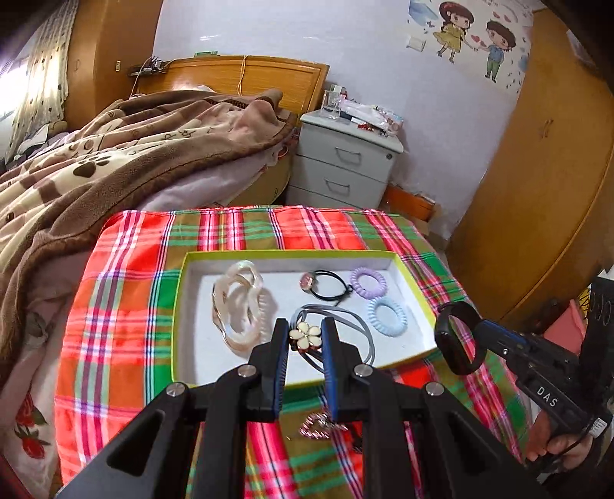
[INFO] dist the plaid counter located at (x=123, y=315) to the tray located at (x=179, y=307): 0.078 m
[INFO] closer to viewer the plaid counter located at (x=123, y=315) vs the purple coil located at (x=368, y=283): the plaid counter
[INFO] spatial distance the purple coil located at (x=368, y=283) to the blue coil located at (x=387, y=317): 0.056 m
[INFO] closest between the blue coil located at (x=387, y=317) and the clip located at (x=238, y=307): the clip
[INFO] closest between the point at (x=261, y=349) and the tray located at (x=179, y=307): the point at (x=261, y=349)
